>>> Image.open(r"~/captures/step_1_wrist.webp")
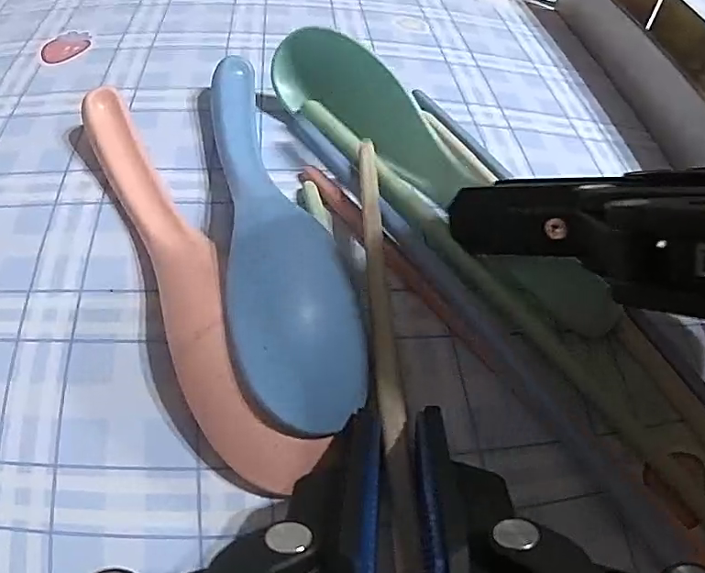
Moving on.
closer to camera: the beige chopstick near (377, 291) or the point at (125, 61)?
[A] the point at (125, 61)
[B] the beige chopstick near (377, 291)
B

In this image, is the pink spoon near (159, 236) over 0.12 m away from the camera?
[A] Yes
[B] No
A

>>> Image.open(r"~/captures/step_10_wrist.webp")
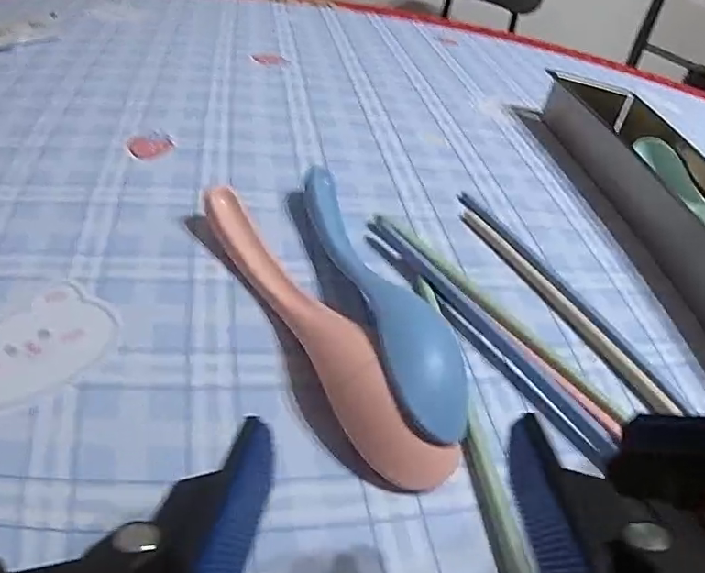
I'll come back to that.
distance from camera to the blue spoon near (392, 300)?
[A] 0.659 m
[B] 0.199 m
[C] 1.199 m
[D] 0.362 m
B

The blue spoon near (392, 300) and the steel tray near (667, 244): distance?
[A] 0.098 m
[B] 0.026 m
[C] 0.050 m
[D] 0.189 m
D

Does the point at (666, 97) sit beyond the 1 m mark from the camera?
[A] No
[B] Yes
A

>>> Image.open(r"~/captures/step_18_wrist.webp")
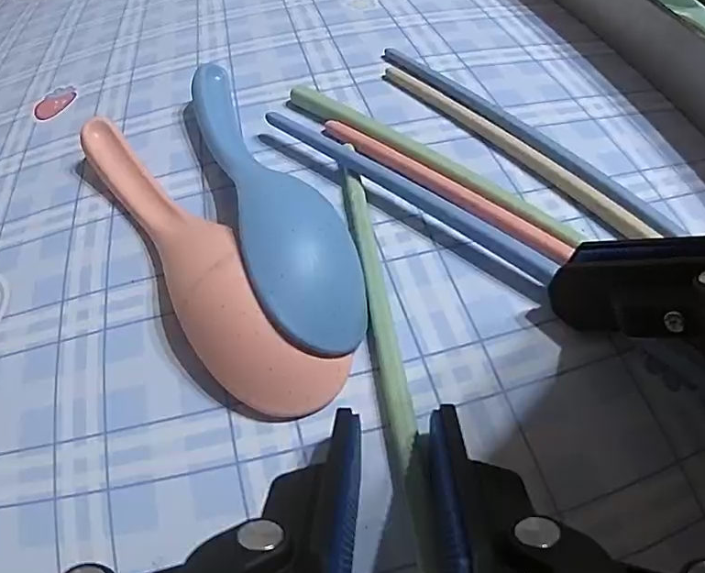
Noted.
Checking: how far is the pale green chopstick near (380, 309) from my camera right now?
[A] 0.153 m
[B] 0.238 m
A

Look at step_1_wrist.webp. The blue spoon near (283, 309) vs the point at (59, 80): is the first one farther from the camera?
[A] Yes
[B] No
B

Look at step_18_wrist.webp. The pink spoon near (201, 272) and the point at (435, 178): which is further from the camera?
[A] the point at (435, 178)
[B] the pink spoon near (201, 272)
A

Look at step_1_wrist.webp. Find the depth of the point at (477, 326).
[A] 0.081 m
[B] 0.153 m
B

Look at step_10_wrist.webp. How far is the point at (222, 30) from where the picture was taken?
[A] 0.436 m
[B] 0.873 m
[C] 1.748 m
A

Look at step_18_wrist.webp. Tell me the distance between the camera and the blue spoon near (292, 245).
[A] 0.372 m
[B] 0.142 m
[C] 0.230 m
B

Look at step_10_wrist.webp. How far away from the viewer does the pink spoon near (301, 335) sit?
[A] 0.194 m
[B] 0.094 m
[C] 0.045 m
A

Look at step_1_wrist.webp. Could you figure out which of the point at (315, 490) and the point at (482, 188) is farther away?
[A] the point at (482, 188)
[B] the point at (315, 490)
A

